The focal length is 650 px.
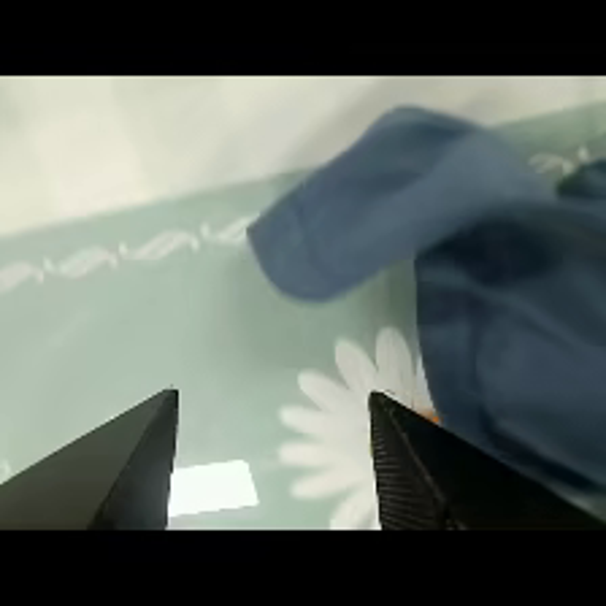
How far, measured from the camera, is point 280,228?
24.6 cm

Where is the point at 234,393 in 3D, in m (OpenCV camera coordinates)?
(-0.021, 0.034, 0.280)

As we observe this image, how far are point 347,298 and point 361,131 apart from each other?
64mm

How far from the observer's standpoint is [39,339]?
285 millimetres

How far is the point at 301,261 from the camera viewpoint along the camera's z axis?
0.25 metres

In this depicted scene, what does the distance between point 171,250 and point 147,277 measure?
16 mm

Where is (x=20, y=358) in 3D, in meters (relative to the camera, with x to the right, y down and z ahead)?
(-0.117, 0.020, 0.290)

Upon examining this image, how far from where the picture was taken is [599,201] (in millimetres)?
225

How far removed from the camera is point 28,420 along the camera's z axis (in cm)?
30.2

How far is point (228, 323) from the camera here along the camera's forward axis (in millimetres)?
268

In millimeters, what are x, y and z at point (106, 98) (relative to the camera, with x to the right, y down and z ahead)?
(-65, -79, 239)

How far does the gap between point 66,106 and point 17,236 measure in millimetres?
59

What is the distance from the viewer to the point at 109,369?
0.936ft

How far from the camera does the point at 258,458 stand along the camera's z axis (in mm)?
291

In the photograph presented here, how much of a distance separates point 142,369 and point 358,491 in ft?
0.36

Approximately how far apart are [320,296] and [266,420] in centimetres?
6.5

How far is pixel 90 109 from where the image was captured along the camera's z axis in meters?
0.24

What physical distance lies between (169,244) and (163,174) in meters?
0.03
